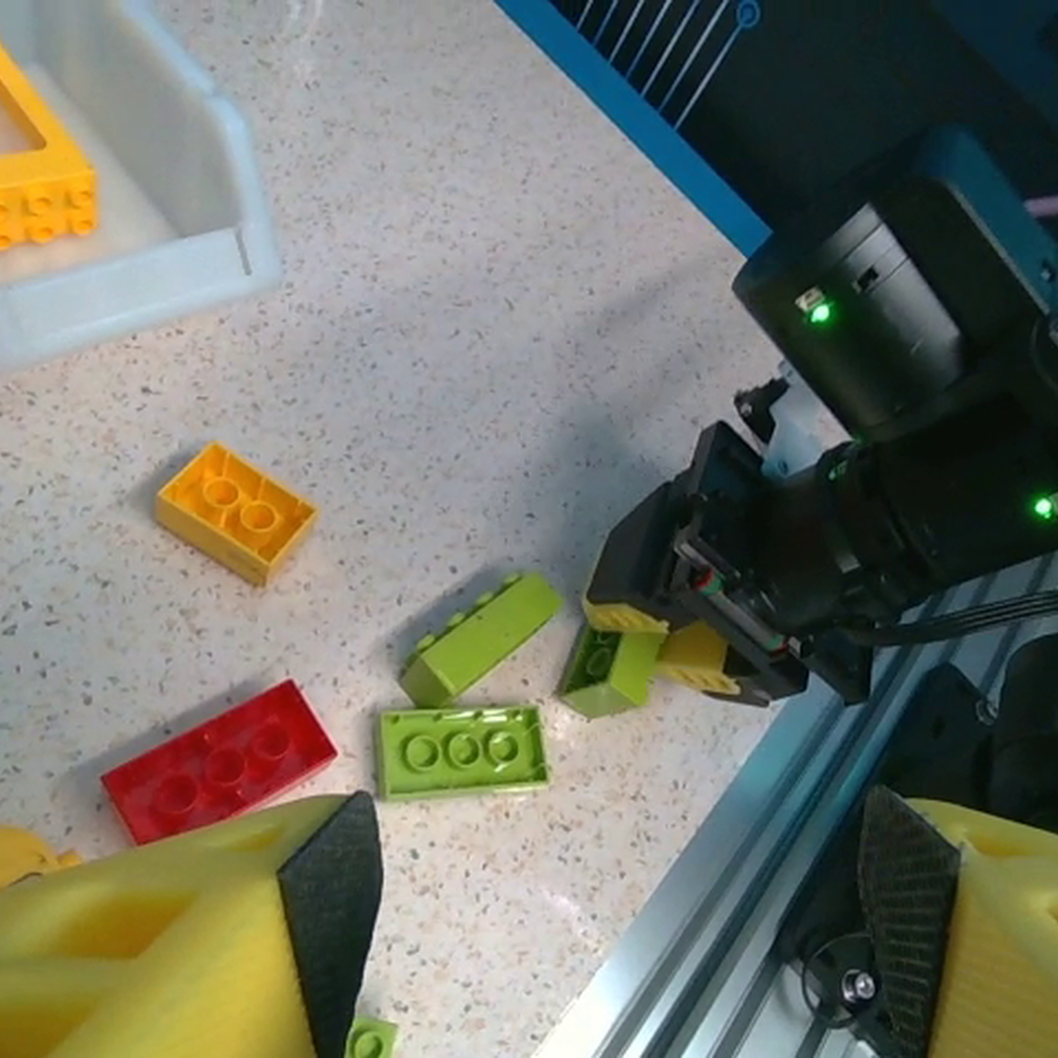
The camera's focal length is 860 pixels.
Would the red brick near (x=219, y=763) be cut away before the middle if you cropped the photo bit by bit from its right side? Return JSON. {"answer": "no"}
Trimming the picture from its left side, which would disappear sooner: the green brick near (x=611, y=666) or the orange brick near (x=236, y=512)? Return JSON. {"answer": "the orange brick"}
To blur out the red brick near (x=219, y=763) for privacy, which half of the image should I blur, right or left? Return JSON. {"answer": "left"}
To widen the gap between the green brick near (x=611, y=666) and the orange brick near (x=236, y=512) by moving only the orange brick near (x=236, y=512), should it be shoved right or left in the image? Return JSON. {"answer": "left"}
